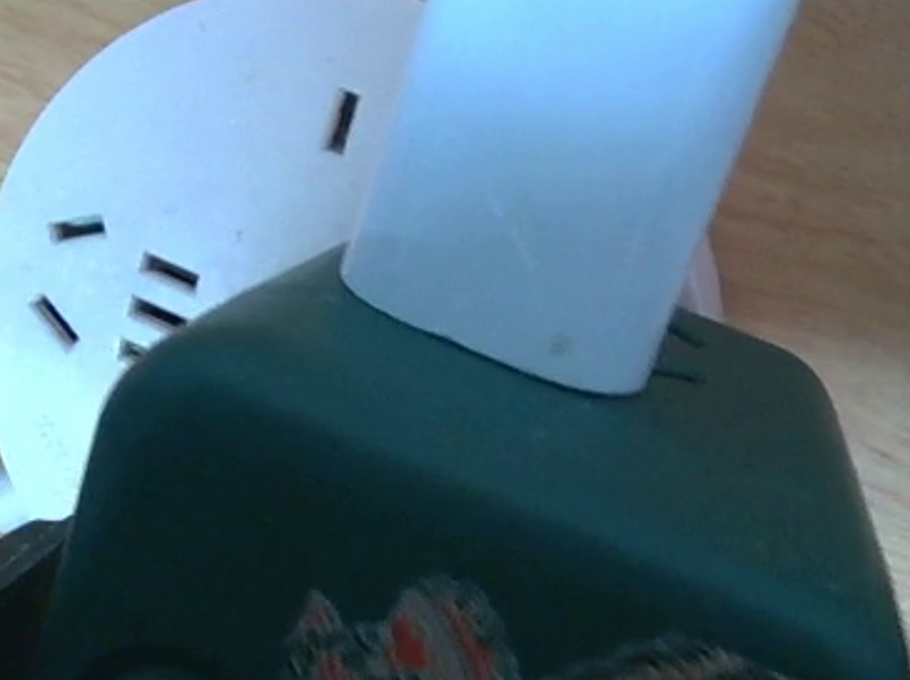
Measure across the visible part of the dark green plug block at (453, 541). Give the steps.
Real size ≈ 5.2 cm
Endpoints: (71, 541), (876, 541)
Size in the image = 876 − 71 = 805 px
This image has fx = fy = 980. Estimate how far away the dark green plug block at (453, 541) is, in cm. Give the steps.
Distance = focal length × real size ÷ size in the image = 980 × 5.2 ÷ 805 = 6.3 cm
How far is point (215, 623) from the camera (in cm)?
6.1
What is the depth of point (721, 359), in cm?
9.0
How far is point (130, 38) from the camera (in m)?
0.122
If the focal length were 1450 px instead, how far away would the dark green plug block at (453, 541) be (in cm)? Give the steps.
Distance = focal length × real size ÷ size in the image = 1450 × 5.2 ÷ 805 = 9.4 cm
